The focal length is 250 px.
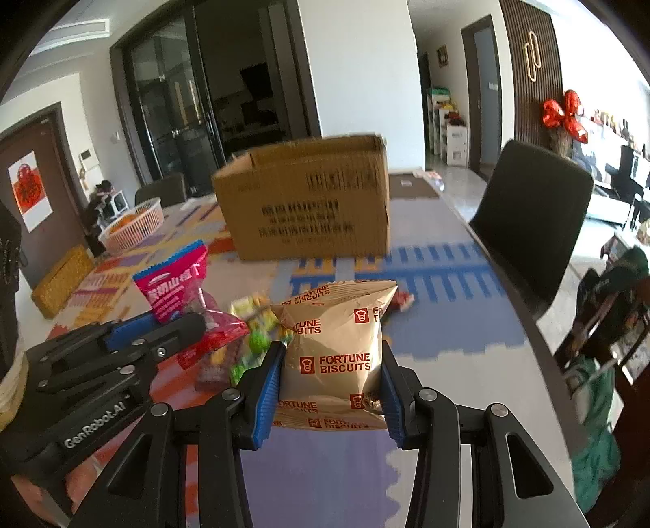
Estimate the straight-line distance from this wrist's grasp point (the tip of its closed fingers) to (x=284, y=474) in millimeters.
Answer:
126

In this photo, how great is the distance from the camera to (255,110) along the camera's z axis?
117.21 inches

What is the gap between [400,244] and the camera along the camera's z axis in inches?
14.50

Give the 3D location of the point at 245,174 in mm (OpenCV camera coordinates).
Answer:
(-104, -133, 284)

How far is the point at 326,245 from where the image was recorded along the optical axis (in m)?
0.35

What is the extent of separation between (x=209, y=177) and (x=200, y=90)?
0.70m

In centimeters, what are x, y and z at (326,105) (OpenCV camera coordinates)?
(-1.3, -97.6, 115.7)

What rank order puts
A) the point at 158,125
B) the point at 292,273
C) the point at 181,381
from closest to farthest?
the point at 181,381 → the point at 292,273 → the point at 158,125

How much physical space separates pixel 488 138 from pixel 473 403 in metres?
3.59

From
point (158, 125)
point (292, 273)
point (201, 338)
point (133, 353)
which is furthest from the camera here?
point (158, 125)

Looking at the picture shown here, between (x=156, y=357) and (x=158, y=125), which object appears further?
(x=158, y=125)

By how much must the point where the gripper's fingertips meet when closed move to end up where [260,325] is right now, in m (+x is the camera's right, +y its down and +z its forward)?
(-0.077, 0.014, 0.138)

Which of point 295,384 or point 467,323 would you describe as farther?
point 467,323

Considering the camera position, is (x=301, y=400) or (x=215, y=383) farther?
(x=215, y=383)

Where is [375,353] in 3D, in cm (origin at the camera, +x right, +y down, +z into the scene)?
(1.9, 3.0, 9.9)

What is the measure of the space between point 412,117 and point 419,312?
1.35 m

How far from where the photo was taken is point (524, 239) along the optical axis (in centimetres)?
53.6

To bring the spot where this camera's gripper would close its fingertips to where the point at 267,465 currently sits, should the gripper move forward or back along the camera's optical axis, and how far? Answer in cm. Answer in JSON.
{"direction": "forward", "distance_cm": 3.0}

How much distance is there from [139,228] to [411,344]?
0.75 m

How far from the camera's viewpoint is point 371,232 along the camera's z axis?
322mm

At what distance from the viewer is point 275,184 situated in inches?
11.43

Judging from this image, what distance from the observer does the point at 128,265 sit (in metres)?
0.49

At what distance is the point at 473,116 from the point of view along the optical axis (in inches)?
94.22

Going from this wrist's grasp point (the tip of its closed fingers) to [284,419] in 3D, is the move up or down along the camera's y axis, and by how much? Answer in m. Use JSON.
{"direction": "down", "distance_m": 0.027}

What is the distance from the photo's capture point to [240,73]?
2.49 metres

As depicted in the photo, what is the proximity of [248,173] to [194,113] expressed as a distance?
5.540 feet

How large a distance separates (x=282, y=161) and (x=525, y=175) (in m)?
0.66
